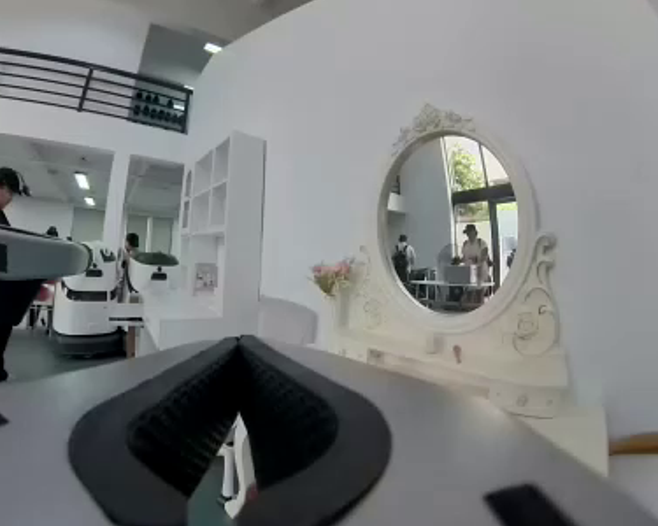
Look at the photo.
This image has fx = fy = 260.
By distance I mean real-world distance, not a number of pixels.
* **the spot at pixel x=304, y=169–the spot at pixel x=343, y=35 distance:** 0.75 m
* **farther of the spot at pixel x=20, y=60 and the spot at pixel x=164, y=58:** The spot at pixel x=164, y=58
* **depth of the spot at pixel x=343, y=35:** 1.11 m
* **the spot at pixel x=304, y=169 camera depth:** 1.33 m
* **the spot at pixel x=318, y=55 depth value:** 1.24 m
